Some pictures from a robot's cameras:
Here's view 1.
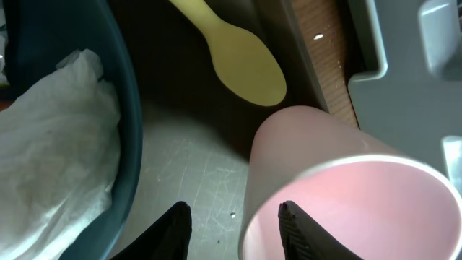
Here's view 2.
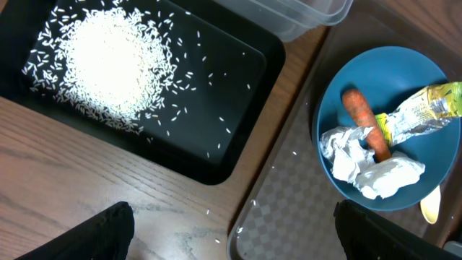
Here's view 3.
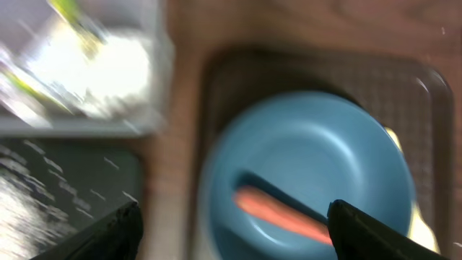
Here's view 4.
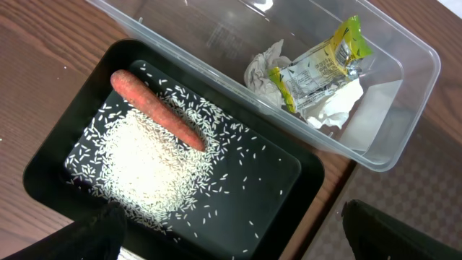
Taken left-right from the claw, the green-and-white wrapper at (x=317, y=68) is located 3.7 inches right.
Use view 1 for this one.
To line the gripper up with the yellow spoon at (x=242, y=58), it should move 0.2 inches right and 2.0 inches up.
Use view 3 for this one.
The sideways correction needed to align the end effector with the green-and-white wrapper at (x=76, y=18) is 5.3 inches left.
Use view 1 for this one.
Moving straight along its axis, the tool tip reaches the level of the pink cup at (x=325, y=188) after 1.5 inches.
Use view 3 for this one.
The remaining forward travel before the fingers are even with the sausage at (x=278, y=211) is 4.5 inches.
